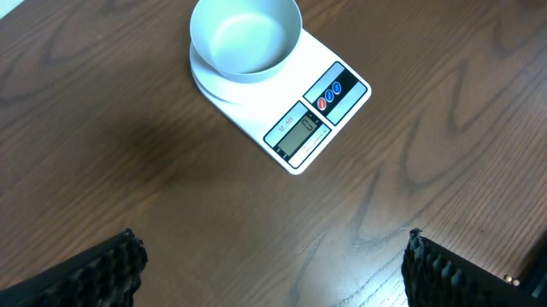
Side offset from my fingertips to the white scale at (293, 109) in centimetres? Answer: Right 2.2 cm
What planar nudge makes the fingers point straight at the white bowl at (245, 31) in centimetres? Answer: Left 3.7 cm; up 5.8 cm
how far in front of the tool tip is the white bowl, along the approach
Use centimetres. Answer: 30.4 cm
Should the end effector go left or right so it's aligned with the display at (304, 128)? Answer: Right
Suppose you drive the end effector forward by 16 cm. Would you still come up short of the white scale? Answer: Yes
Along the gripper's pointing direction, how far is the fingertip plane from the display at (304, 128) in centimetres? Answer: 24.8 cm
